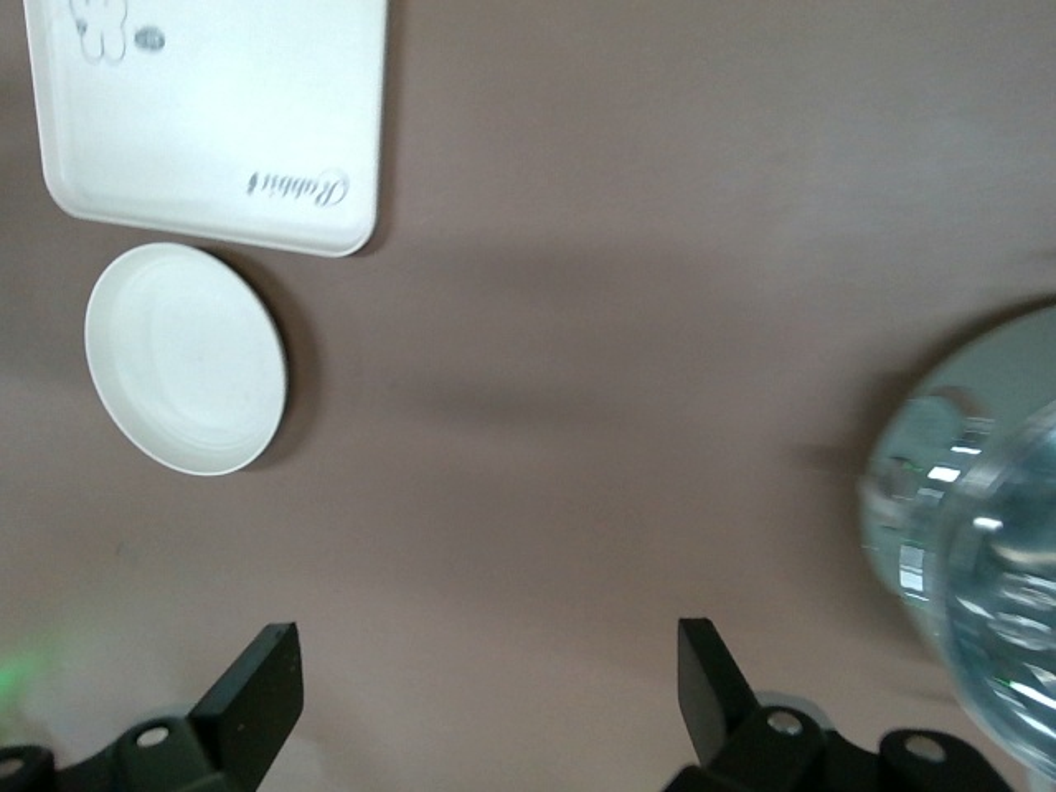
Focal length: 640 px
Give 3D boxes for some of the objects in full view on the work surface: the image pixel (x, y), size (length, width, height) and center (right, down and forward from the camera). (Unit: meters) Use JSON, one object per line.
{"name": "small white round dish", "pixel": [183, 357], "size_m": [0.194, 0.186, 0.017], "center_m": [-0.294, -0.029, 0.548]}

